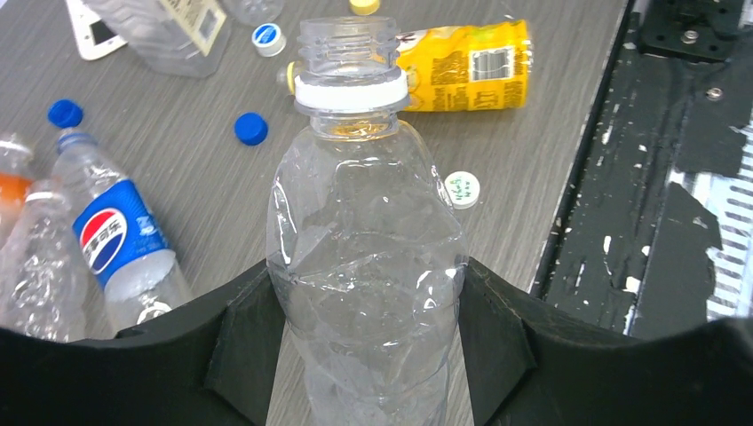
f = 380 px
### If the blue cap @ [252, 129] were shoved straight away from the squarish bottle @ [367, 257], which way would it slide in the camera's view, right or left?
left

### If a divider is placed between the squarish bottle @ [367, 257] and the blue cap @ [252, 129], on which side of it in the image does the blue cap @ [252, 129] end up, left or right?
left

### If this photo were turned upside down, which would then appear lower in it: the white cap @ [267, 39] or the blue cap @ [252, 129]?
the white cap

